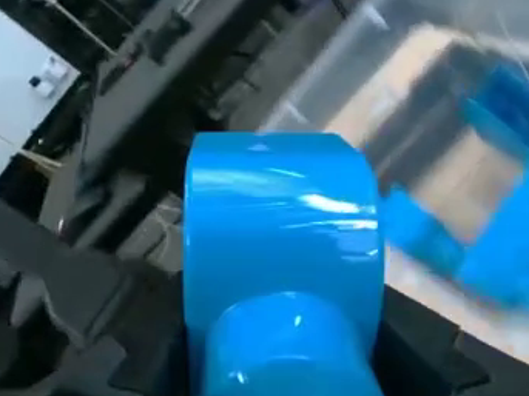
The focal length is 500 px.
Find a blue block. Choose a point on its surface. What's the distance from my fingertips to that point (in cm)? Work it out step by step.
Where the fingertips would meet: pixel (275, 289), depth ~ 10.9 cm
Blue block: pixel (287, 288), depth ~ 7.9 cm
Forward = object depth - fingertip depth = 7.9 - 10.9 = -3.0 cm
Right of the fingertips ~ -0.1 cm
Down from the fingertips ~ -0.5 cm
Distance = sqrt(forward**2 + right**2 + down**2) = sqrt((-3.0)**2 + (-0.1)**2 + (-0.5)**2) = 3.0 cm
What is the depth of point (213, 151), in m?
0.09
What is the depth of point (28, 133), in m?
2.84
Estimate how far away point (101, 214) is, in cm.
84.0
